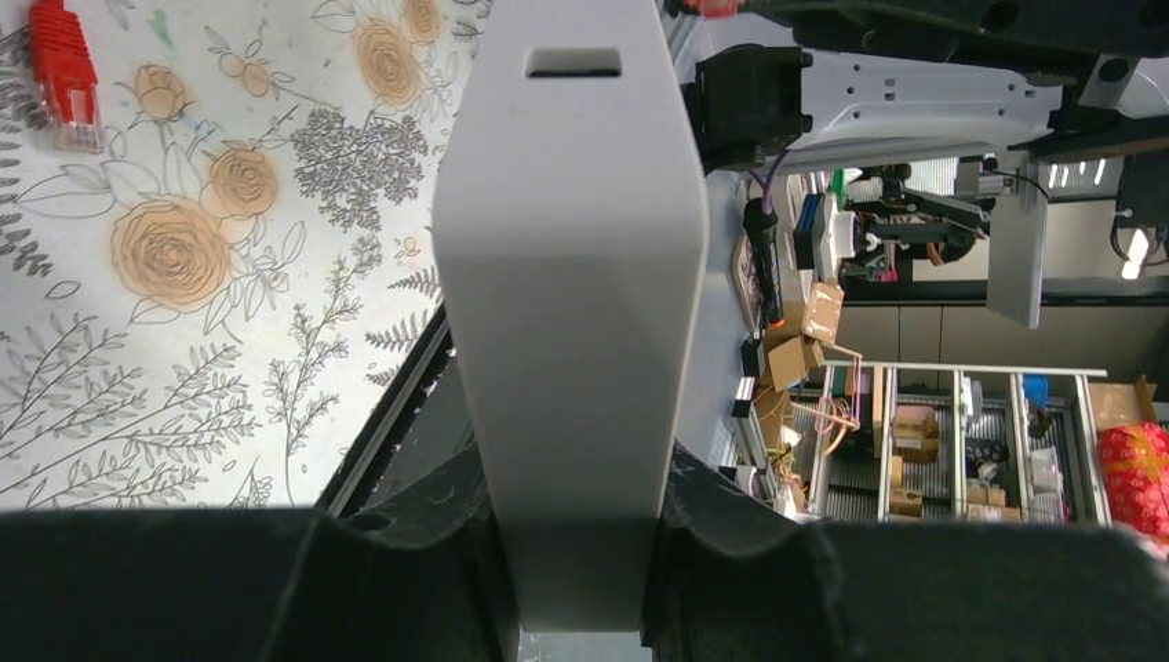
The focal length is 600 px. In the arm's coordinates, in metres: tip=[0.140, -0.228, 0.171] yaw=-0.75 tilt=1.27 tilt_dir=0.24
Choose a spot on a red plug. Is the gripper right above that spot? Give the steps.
Red plug: pixel (62, 65)
Where the gripper would land: (218, 394)
Error right in the picture ≈ -0.054 m
Error up in the picture ≈ 0.105 m
Picture right, in the arm's axes = (cos(yaw), sin(yaw)) = (cos(-0.75), sin(-0.75)) = (0.732, -0.682)
Picture up, in the arm's axes = (-sin(yaw), cos(yaw)) = (0.682, 0.732)
Move = error right · picture right + error up · picture up = -0.054 · (0.732, -0.682) + 0.105 · (0.682, 0.732) = (0.032, 0.114) m
New position = tip + move = (0.140, -0.228) + (0.032, 0.114) = (0.172, -0.114) m
Length of the move = √(0.032² + 0.114²) = 0.118 m
Lined up (within 0.02 m)? 0.118 ≥ 0.02, so no
